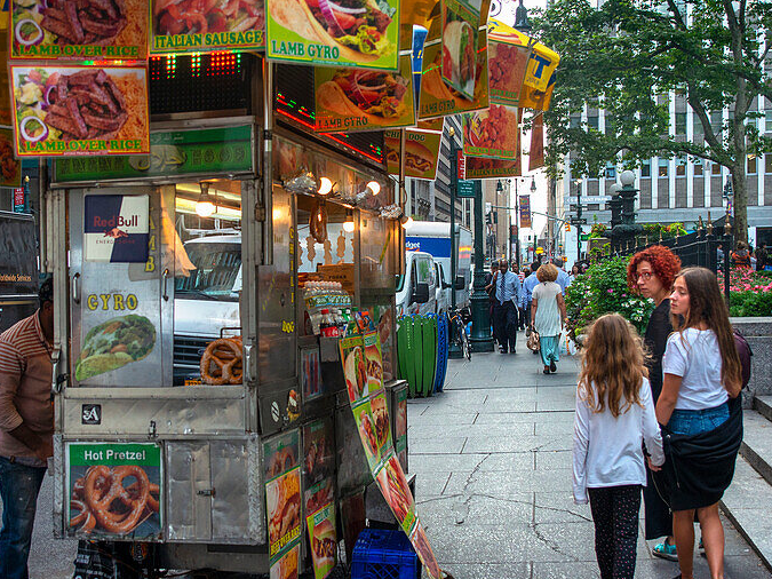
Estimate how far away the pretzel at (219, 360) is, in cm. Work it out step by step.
Opposite edges: (221, 337), (221, 384)
Actual size ≈ 23.9 cm
Size in pixels = 384 − 337 = 47 px
Focal length ≈ 940 px
Depth = focal length × actual size ÷ size in pixels = 940 × 23.9 ÷ 47 = 478.0 cm
